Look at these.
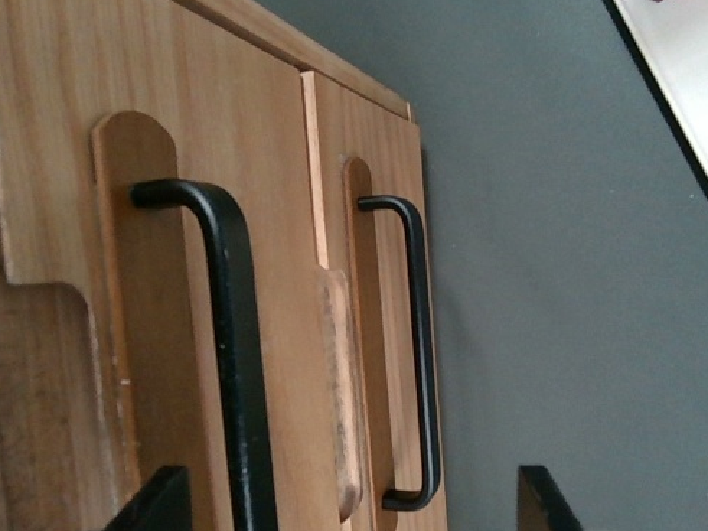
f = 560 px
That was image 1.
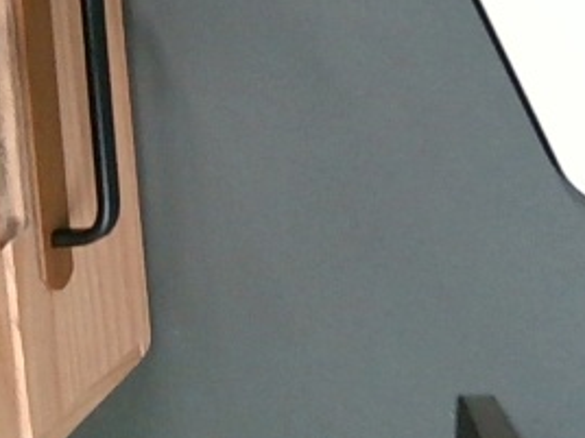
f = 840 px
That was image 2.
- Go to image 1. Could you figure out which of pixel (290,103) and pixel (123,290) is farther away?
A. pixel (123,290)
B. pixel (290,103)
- B
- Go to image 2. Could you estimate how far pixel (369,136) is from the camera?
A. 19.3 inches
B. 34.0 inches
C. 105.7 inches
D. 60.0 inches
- A
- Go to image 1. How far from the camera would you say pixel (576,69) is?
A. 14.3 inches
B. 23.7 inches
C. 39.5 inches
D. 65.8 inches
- A
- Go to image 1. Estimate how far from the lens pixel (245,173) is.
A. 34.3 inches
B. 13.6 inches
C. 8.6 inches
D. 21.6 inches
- C
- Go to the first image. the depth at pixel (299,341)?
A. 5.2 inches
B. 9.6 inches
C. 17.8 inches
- B
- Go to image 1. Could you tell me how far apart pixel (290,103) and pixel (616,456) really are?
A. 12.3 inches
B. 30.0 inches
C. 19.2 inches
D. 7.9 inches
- A
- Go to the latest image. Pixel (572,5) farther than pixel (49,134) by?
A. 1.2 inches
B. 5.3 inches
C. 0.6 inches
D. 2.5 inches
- D
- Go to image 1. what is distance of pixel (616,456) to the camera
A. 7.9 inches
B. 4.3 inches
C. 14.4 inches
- C
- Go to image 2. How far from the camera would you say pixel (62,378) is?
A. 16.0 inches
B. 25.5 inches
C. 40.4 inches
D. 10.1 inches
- A
